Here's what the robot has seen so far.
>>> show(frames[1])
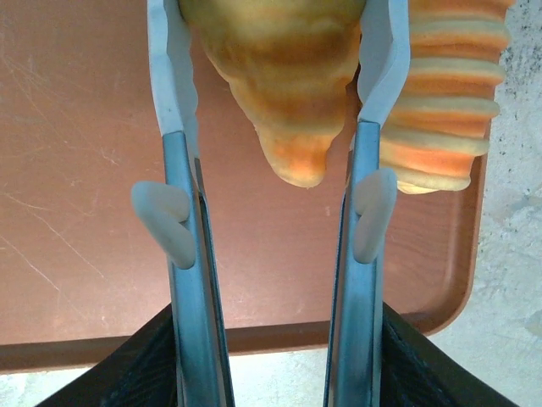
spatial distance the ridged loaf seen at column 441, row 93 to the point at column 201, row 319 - 13cm
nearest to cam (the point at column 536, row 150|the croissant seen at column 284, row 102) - The croissant seen at column 284, row 102
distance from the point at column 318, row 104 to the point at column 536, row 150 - 15cm
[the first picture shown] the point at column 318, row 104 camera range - 14cm
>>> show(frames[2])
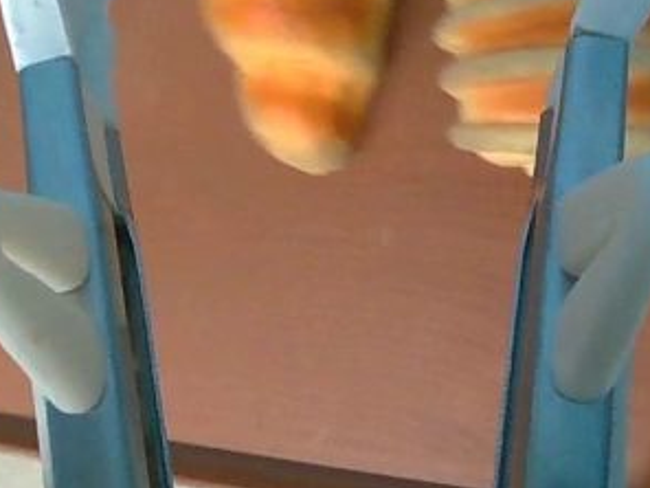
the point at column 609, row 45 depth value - 9cm
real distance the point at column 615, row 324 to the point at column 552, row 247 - 1cm
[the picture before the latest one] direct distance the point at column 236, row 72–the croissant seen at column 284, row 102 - 2cm
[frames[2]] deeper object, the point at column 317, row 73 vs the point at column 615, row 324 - The point at column 317, row 73
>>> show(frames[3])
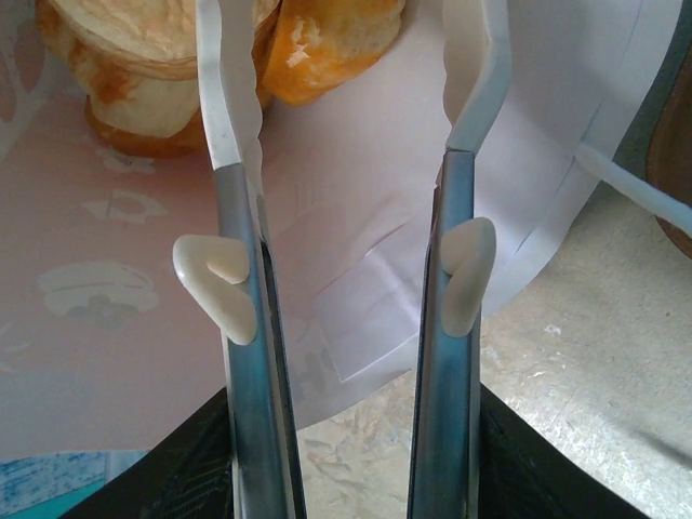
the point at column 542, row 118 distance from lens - 15cm
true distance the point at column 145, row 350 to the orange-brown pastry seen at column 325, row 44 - 14cm
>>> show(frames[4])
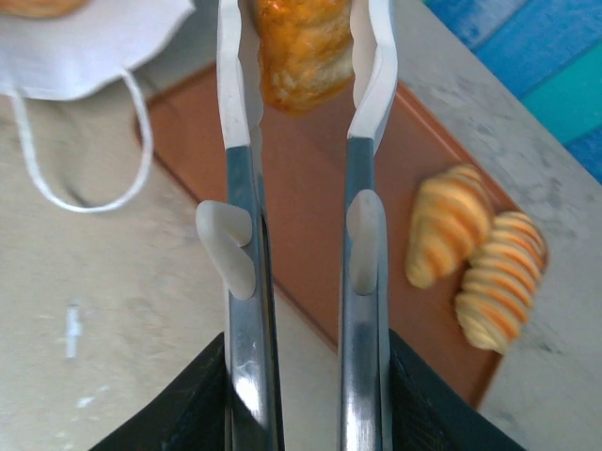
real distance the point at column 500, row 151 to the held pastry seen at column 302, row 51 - 40cm
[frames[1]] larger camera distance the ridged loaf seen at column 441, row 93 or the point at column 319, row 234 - The point at column 319, row 234
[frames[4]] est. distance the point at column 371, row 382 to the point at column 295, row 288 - 23cm
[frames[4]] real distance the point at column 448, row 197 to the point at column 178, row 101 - 25cm
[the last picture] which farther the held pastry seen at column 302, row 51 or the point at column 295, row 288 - The point at column 295, row 288
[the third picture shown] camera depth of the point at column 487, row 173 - 16cm
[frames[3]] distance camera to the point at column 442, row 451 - 7cm
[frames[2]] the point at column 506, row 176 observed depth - 25cm
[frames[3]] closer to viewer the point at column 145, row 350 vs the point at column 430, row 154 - The point at column 145, row 350
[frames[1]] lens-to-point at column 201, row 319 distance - 7cm
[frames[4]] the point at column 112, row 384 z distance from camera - 24cm
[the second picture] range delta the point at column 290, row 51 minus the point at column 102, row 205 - 15cm
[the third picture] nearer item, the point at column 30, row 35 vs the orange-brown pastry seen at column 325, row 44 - The orange-brown pastry seen at column 325, row 44
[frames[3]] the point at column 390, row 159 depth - 20cm
